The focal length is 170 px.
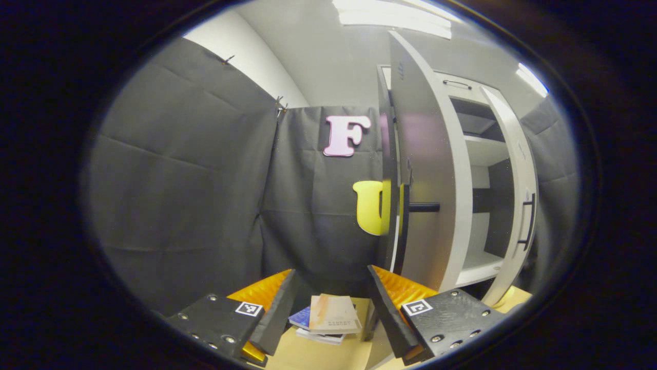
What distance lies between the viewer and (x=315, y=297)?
0.531m

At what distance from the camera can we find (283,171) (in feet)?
3.244

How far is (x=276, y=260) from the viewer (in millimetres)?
847

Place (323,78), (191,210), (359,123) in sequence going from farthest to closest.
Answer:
(323,78), (359,123), (191,210)

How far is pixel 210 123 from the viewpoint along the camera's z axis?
1.920 ft

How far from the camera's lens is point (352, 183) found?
947mm

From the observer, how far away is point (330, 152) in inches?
39.96

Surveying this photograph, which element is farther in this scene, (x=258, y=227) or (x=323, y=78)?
(x=323, y=78)

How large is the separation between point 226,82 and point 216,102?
17.9cm

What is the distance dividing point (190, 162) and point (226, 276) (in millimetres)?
642

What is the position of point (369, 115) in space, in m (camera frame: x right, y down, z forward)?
(0.298, -0.609, 1.082)

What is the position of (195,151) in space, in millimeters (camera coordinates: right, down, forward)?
(-586, -179, 525)

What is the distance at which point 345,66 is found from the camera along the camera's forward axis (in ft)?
6.215

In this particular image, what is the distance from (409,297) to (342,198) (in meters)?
0.847

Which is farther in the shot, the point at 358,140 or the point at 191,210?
the point at 358,140

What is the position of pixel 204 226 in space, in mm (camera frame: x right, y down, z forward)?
(-553, 196, 555)

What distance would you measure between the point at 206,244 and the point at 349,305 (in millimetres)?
673

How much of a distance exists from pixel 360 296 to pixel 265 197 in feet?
2.922

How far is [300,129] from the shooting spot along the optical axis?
1.072 m

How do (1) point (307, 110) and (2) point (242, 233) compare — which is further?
(1) point (307, 110)

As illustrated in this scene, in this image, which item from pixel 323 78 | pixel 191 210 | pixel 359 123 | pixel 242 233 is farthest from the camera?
pixel 323 78

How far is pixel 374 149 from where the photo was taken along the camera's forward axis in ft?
3.287

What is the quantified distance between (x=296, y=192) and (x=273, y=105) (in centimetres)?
82.8
